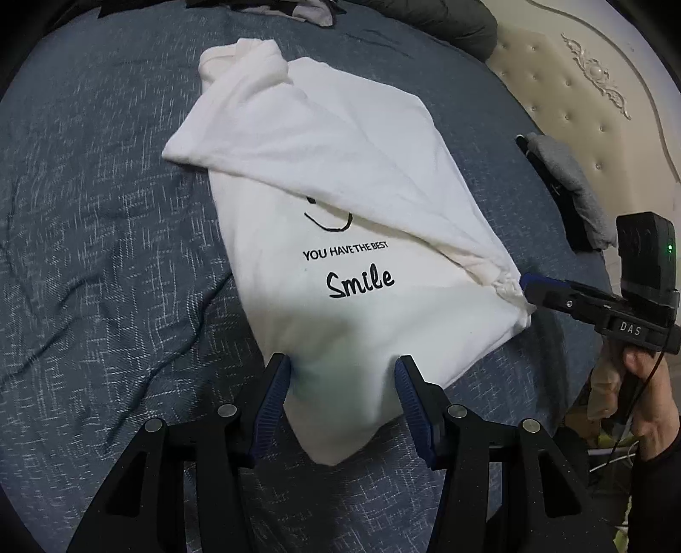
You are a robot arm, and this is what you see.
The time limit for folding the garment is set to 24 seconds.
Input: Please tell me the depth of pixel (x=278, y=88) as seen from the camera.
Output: 6.1 in
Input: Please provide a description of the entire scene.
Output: A white garment with black printed lettering lies partly folded on a dark blue-grey bed cover, beside a cream tufted headboard. Black gripper jaws extend from the bottom of the view, while a hand at the right holds another black gripper device that meets the edge of the garment. Some dark and grey fabric items rest near the edges of the bed.
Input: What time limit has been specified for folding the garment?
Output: 24 seconds
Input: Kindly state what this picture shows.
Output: The picture shows a white printed garment being handled with black gripper devices on a dark bed cover.
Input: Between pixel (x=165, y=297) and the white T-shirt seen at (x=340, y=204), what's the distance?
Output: 4.7 in
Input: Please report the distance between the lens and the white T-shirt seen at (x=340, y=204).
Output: 6.3 in
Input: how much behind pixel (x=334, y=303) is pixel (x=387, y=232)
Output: 1.2 in
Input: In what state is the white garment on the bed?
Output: The garment is partly folded, with a portion of it laid diagonally across its front.
